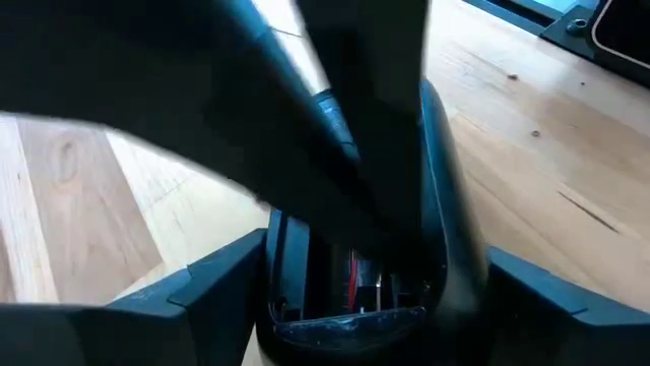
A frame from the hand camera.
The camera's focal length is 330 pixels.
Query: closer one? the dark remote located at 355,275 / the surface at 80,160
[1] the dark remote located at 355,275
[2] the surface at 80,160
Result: 1
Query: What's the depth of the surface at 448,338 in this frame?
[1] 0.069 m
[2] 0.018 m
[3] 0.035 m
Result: 1
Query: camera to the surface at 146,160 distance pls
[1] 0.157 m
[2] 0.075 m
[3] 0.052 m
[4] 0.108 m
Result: 1
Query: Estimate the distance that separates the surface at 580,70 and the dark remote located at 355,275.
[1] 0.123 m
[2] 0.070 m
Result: 1
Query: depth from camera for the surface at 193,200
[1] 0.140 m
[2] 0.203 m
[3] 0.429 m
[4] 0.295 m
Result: 1
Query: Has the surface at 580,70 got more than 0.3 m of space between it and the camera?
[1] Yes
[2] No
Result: 2
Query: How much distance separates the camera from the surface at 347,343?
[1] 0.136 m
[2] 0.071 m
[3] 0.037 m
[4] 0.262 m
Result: 2
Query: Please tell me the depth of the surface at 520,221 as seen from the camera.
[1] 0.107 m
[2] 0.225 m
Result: 1
